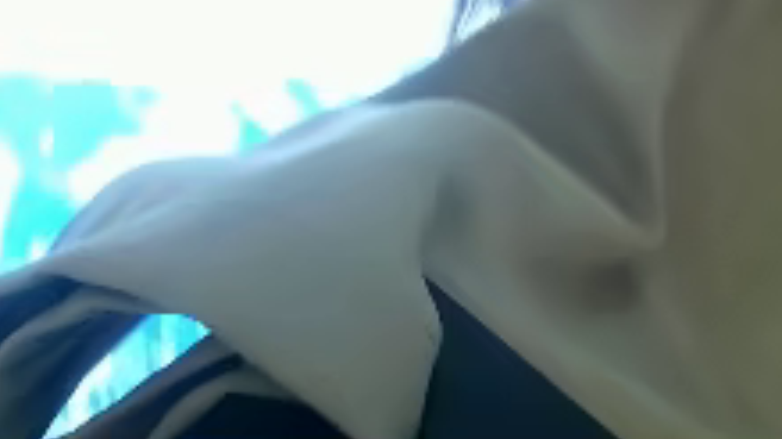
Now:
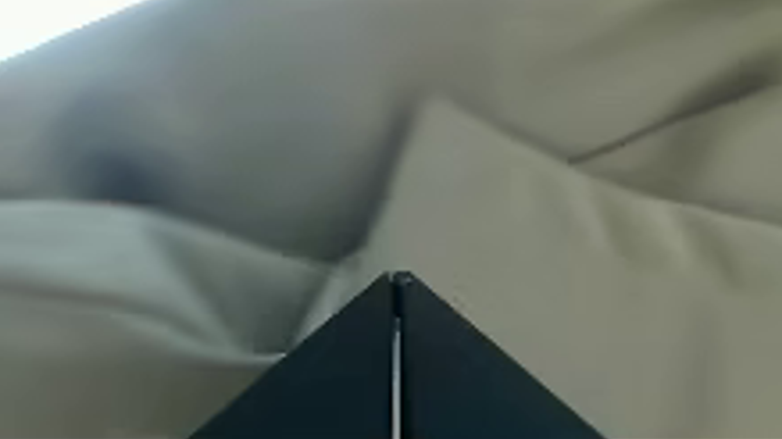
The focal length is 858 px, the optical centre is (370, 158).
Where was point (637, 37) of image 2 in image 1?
out of view
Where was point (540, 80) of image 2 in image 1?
out of view
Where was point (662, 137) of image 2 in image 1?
out of view
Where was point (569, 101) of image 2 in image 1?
out of view
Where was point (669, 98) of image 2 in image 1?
out of view
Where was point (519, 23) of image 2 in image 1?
out of view
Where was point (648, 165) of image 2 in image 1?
out of view
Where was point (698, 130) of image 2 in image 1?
out of view
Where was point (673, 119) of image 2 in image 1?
out of view
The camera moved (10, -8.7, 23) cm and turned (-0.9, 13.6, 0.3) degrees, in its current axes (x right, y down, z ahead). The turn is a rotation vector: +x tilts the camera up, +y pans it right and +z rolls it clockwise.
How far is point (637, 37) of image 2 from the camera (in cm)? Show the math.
Match in image 1: out of view, so can't triangulate
Estimated depth ~ 20.6 cm
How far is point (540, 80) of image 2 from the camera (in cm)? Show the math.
Match in image 1: out of view, so can't triangulate
Estimated depth ~ 20.7 cm
